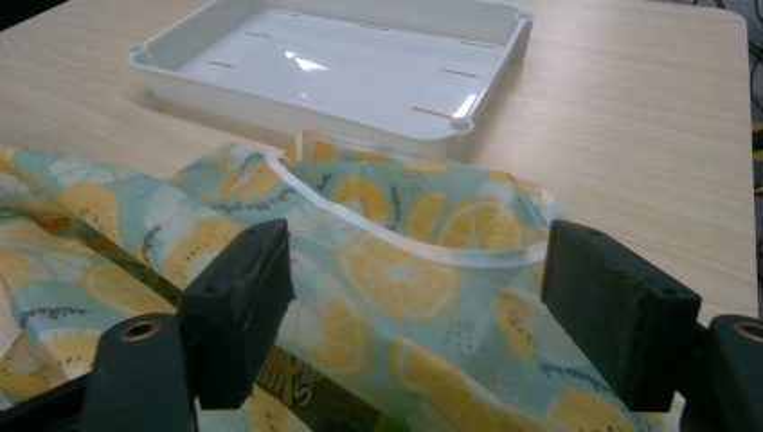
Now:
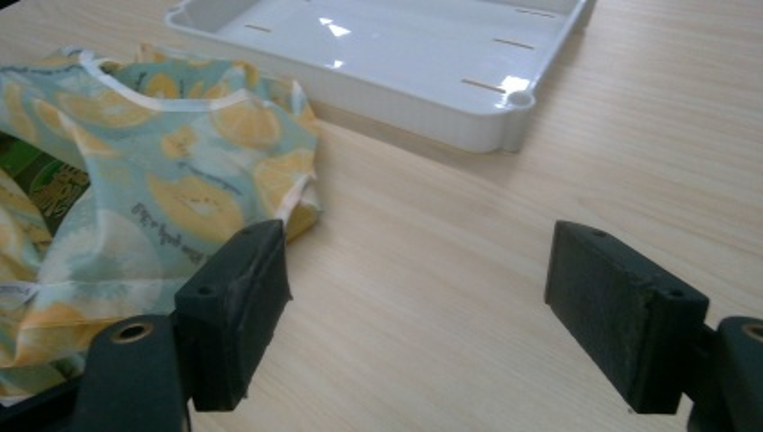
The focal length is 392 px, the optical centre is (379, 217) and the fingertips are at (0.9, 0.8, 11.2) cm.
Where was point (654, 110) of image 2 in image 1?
[583, 130]
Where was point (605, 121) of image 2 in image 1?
[540, 141]
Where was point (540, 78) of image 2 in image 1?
[480, 104]
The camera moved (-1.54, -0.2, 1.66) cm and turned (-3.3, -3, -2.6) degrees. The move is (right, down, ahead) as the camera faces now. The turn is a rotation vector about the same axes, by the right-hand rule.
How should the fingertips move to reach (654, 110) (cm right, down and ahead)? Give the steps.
Match in image 1: (583, 130)
Lens distortion: small
Corrected for the turn = (583, 130) rotated by (3.3, 3, 2.6) degrees = (617, 113)
Disparity in x = 617 − 654 = -37 px
Pixels from centre = 617 − 379 = 238 px
Depth = (focal length × move right − pixels from centre × move ahead) / disparity = (392 × (-1.54) − 238 × 1.66) / (-37) = (-603.68 − 395.08) / (-37) = -998.76 / (-37) = 27.0 cm
Right of the camera ≈ 19.1 cm
Down from the camera ≈ -7.4 cm
Offset = (right, down, depth) − fingertips = (19.1, -7.4, 27.0) − (0.9, 0.8, 11.2) = (18.2, -8.2, 15.8) cm
Between the fingers? no
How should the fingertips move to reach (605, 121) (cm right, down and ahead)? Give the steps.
Match in image 1: (540, 141)
Lens distortion: small
Corrected for the turn = (540, 141) rotated by (3.3, 3, 2.6) degrees = (571, 123)
Disparity in x = 571 − 605 = -34 px
Pixels from centre = 571 − 379 = 192 px
Depth = (focal length × move right − pixels from centre × move ahead) / disparity = (392 × (-1.54) − 192 × 1.66) / (-34) = (-603.68 − 318.72) / (-34) = -922.4 / (-34) = 27.1 cm
Right of the camera ≈ 15.8 cm
Down from the camera ≈ -6.7 cm
Offset = (right, down, depth) − fingertips = (15.8, -6.7, 27.1) − (0.9, 0.8, 11.2) = (14.9, -7.5, 15.9) cm
Between the fingers? no
